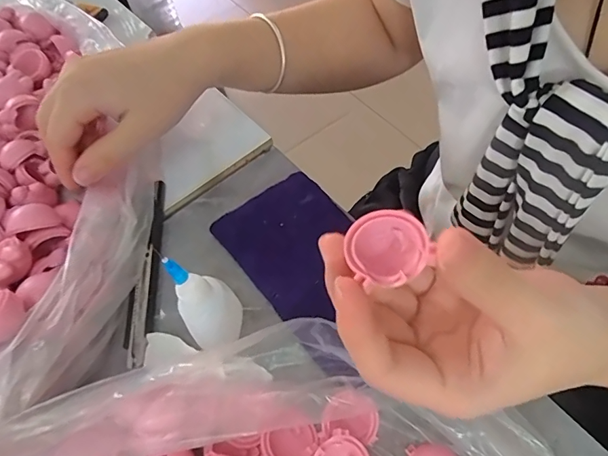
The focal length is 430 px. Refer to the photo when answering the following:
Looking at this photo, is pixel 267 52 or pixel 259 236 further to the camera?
pixel 267 52

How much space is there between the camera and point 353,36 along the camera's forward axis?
36.8cm

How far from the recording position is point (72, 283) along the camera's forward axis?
0.253m

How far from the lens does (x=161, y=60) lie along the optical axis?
29.2 cm

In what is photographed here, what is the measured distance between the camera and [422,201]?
43.3 centimetres

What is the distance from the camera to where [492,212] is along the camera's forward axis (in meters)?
0.276

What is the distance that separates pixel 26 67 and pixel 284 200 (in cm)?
25.2

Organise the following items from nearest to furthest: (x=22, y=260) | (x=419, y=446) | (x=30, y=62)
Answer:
(x=419, y=446)
(x=22, y=260)
(x=30, y=62)

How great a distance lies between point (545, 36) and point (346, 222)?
149mm

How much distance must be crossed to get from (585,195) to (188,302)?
201 mm

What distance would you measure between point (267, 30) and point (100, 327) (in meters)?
0.241

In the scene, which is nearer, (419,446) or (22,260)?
(419,446)

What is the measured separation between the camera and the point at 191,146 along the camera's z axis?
345 millimetres

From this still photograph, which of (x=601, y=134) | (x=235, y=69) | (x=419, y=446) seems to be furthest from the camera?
(x=235, y=69)

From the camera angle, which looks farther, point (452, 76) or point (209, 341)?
point (452, 76)

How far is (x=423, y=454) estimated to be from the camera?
21.6cm

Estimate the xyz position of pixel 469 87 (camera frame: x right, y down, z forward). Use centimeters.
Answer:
(10.3, -8.7, 26.4)

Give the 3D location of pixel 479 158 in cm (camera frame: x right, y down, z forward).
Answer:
(11.0, -4.4, 26.5)

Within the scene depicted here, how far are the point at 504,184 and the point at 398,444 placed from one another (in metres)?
0.162

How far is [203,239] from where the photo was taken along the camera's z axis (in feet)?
1.016

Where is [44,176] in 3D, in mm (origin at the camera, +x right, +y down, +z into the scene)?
(-186, -37, 327)

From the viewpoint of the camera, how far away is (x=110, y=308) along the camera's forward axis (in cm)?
26.3

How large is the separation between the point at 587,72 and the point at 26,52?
0.418m
